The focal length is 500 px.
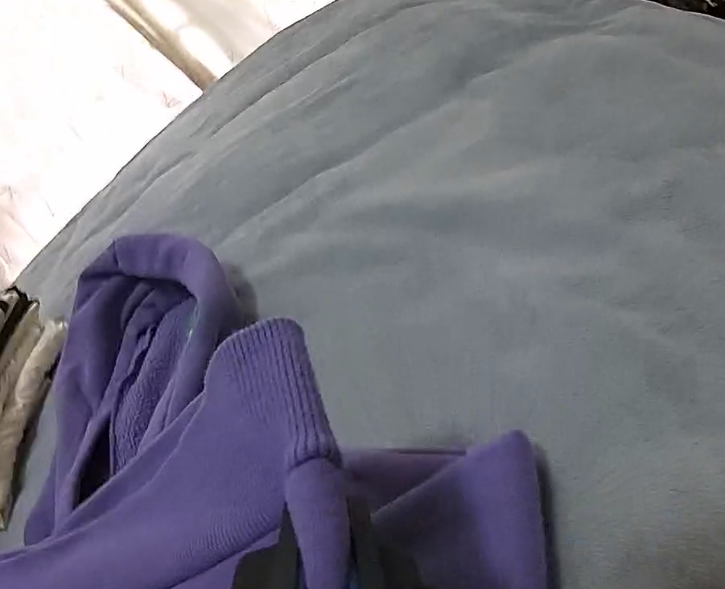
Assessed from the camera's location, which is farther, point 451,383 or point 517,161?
point 517,161

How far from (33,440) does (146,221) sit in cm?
33.4

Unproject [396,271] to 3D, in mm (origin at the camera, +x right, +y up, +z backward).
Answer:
(20, 14, -296)

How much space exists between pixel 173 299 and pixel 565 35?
1.409 ft

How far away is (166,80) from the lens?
3.552 ft

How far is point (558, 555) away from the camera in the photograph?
0.14 m

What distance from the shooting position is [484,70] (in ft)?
1.34

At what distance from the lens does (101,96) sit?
105.8 centimetres

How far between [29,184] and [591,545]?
1461 millimetres

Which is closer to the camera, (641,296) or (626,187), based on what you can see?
(641,296)

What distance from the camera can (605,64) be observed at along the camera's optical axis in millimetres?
319

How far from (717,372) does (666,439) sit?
0.04 m

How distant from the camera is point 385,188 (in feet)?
1.19

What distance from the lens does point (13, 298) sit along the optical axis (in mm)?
524

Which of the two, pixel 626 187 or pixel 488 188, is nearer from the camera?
pixel 626 187

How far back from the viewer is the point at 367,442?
226 millimetres

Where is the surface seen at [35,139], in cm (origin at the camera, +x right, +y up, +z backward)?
(-84.5, 45.6, -106.4)
